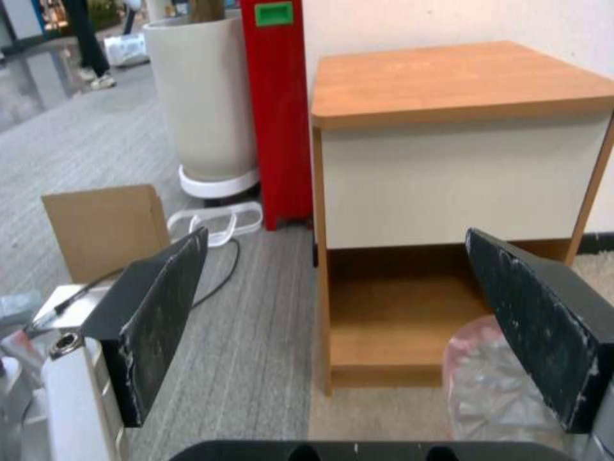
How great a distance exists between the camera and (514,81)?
16.94 inches

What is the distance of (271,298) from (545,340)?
0.784 meters

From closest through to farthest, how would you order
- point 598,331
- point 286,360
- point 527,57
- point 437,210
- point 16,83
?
point 598,331
point 437,210
point 527,57
point 286,360
point 16,83

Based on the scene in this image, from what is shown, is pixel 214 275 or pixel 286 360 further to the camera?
pixel 214 275

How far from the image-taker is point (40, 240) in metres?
1.132

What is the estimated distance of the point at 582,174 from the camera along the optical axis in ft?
1.354

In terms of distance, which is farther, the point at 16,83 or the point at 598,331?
the point at 16,83

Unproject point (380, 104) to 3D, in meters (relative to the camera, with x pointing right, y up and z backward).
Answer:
(0.095, 0.122, -0.407)

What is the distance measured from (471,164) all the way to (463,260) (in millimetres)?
417

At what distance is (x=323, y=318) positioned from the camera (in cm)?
55.7

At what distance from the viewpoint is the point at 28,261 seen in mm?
1048

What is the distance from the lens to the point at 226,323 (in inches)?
31.02

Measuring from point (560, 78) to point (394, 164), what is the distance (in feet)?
0.813

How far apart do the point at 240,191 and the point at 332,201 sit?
75.0cm

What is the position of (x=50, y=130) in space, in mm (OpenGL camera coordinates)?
(-1737, 498, -2085)

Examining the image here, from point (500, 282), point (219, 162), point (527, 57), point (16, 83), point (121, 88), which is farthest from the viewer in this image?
point (16, 83)

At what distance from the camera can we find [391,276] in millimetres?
758

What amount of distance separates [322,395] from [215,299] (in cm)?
36.8

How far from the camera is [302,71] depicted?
856 mm

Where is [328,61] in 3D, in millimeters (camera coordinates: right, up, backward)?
(43, 256, -636)

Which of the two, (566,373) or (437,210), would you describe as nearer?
(566,373)

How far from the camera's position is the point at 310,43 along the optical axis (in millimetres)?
694

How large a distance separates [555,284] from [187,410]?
675 mm
